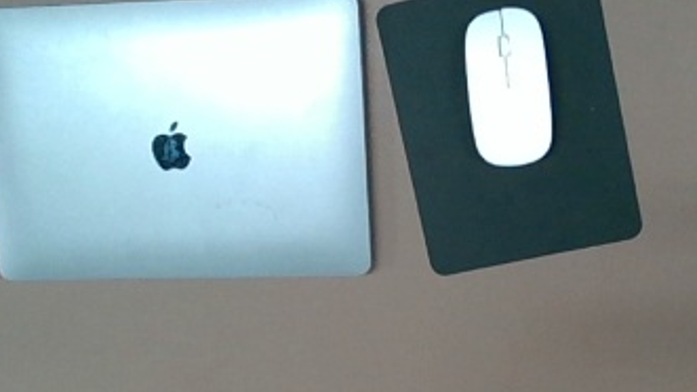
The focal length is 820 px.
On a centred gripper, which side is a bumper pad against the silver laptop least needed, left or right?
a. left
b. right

b. right

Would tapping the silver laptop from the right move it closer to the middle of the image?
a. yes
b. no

b. no

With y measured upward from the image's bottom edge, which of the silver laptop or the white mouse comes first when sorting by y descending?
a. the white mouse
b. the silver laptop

a. the white mouse

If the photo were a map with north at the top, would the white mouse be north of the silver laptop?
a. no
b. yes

b. yes

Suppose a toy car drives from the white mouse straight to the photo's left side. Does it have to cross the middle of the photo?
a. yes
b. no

a. yes

